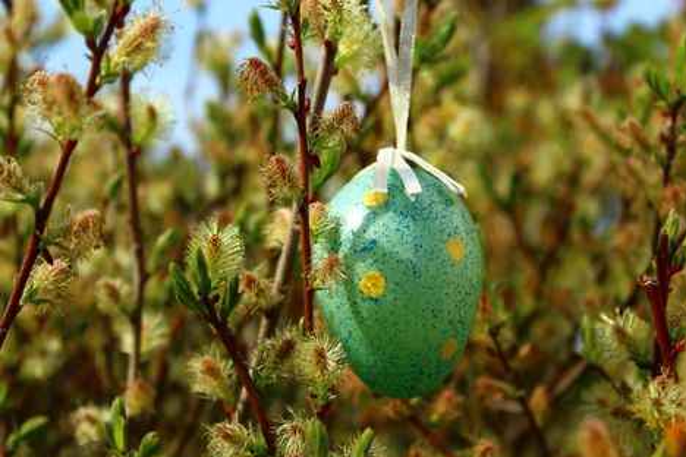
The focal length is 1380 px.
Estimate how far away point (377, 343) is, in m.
0.36
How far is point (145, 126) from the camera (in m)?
0.43
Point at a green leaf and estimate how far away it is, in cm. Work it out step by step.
Location: (119, 424)
Endpoints: (117, 397), (122, 453)
Apparent size = sqrt((122 - 117)^2 + (453 - 397)^2) = 56 px
Actual size ≈ 1.5 cm
Distance = focal length * actual size / apparent size = 1380 * 1.5 / 56 = 37.0 cm
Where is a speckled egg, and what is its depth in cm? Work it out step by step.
Location: (402, 283)
Endpoints: (393, 172), (405, 397)
Apparent size = sqrt((405 - 393)^2 + (397 - 172)^2) = 225 px
Actual size ≈ 5.8 cm
Distance = focal length * actual size / apparent size = 1380 * 5.8 / 225 = 35.6 cm
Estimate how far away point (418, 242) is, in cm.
35.2
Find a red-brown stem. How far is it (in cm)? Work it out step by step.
Location: (302, 172)
Endpoints: (296, 10), (308, 330)
Apparent size = sqrt((308 - 296)^2 + (330 - 10)^2) = 320 px
Actual size ≈ 8.1 cm
Distance = focal length * actual size / apparent size = 1380 * 8.1 / 320 = 34.9 cm
